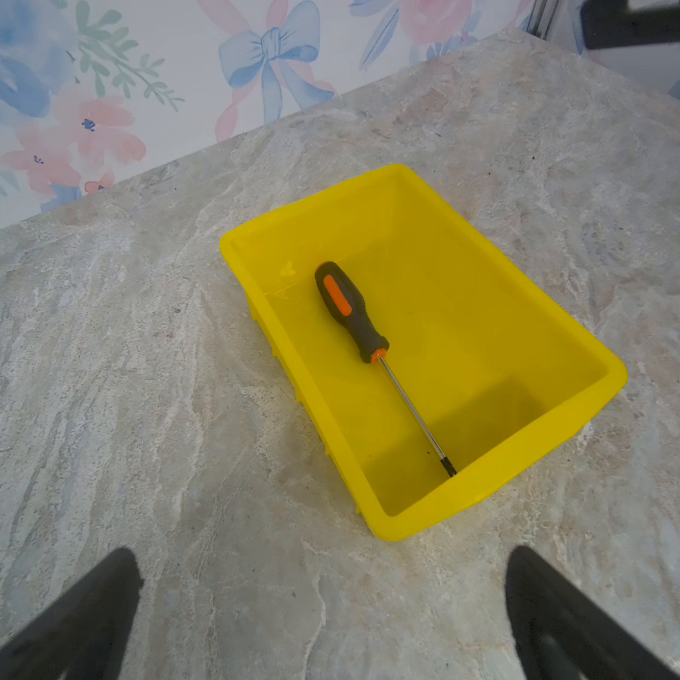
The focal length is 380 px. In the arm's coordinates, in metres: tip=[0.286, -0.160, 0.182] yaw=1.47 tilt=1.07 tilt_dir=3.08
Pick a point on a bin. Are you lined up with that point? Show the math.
Bin: pixel (434, 511)
Going straight down, the gripper lands at: (338, 603)
Error right in the image ≈ 0.052 m
Error up in the image ≈ 0.033 m
Image right, in the arm's axes = (cos(yaw), sin(yaw)) = (cos(1.47), sin(1.47)) = (0.101, 0.995)
Image up, in the arm's axes = (-sin(yaw), cos(yaw)) = (-0.995, 0.101)
Move = error right × image right + error up × image up = 0.052 × (0.101, 0.995) + 0.033 × (-0.995, 0.101) = (-0.028, 0.055) m
New position = tip + move = (0.286, -0.160) + (-0.028, 0.055) = (0.258, -0.105) m
Length of the move = √((-0.028)² + 0.055²) = 0.062 m
Lined up (within 0.02 m)? 0.062 ≥ 0.02, so no
